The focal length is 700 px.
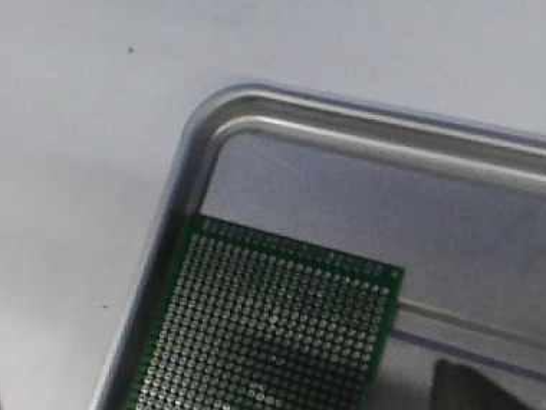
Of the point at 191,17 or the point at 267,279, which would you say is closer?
the point at 267,279

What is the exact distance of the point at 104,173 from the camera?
20.2 cm

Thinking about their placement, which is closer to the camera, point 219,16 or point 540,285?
point 540,285

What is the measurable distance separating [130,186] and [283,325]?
0.200 feet

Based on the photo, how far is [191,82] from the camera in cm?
20.8

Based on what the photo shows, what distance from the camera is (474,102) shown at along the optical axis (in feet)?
0.639

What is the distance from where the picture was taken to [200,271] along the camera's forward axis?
0.185 meters

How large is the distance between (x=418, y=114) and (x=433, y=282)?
0.046 m

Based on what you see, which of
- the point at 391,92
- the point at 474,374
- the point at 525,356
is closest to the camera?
the point at 474,374

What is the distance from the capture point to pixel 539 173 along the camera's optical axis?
187 mm

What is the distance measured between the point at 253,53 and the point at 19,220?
8.4 cm

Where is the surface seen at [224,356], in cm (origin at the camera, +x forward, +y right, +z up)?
(17.9, -1.2, -3.9)

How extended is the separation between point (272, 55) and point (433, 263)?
7.5cm

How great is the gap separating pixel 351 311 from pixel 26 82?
0.121 m

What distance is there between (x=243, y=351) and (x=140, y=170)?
0.061 m

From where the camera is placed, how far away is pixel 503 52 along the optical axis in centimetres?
19.7

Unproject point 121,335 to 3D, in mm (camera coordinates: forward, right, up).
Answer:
(181, -40, -34)

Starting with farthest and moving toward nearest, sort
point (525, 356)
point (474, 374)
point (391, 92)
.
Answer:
point (391, 92) > point (525, 356) > point (474, 374)

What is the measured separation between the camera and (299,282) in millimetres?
181

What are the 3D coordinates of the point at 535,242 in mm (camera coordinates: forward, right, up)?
(182, 65, -9)

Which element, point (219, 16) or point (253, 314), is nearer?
point (253, 314)

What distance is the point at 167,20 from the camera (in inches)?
8.45

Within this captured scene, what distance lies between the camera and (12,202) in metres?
0.201
